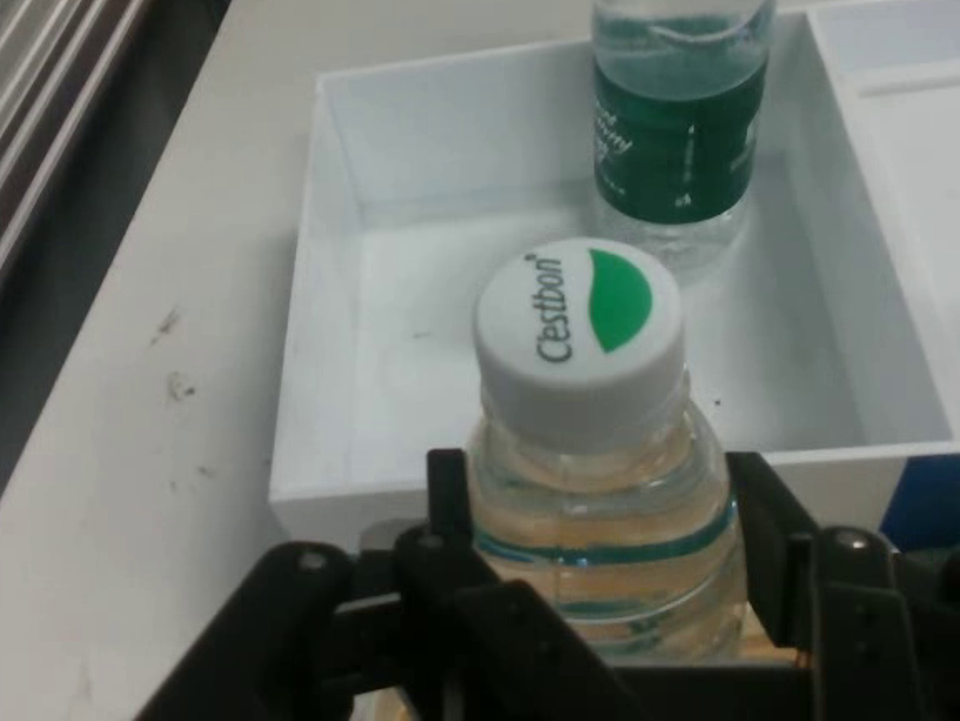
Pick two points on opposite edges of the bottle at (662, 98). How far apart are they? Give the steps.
Actual size: about 5.6 cm
Endpoints: (596, 98), (759, 98)
Apparent size = 759 - 596 = 163 px
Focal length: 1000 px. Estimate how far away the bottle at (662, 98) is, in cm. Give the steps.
Depth = focal length * actual size / apparent size = 1000 * 5.6 / 163 = 34.4 cm
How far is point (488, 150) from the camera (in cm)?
44.2
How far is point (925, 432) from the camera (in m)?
0.29
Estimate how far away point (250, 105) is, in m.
0.54
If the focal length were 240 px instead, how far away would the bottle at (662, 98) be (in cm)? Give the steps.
Depth = focal length * actual size / apparent size = 240 * 5.6 / 163 = 8.2 cm
